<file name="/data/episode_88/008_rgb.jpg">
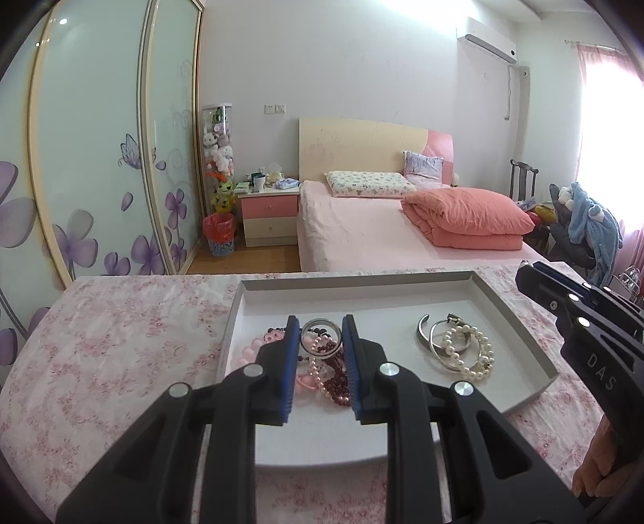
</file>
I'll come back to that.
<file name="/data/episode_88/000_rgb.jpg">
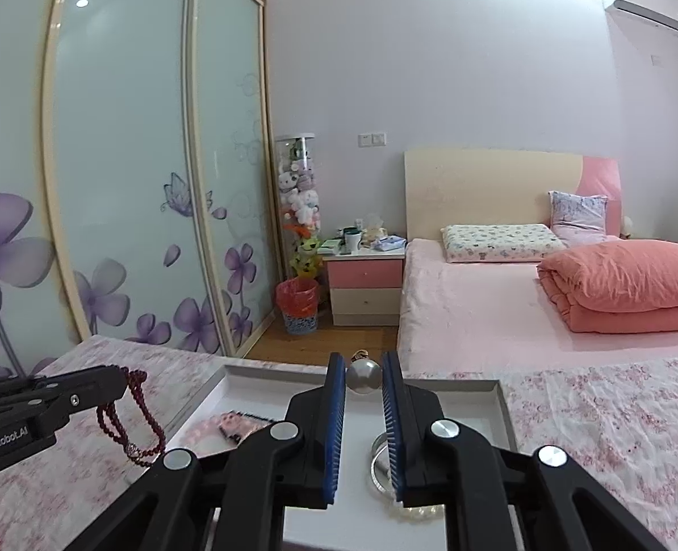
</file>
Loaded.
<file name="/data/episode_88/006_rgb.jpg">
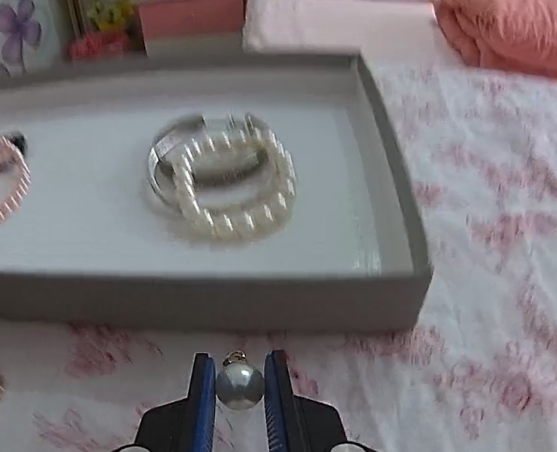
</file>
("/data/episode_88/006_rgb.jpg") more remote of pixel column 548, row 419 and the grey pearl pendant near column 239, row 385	pixel column 548, row 419
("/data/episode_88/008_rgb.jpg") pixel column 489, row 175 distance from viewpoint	7.4 feet
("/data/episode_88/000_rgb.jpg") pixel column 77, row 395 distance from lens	0.4 feet
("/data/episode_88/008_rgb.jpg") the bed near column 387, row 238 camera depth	3.8 feet
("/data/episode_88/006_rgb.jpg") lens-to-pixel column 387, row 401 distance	0.5 feet
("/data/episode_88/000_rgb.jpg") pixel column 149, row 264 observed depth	4.0 feet
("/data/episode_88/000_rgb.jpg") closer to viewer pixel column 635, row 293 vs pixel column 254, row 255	pixel column 635, row 293
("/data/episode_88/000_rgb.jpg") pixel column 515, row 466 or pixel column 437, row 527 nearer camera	pixel column 515, row 466
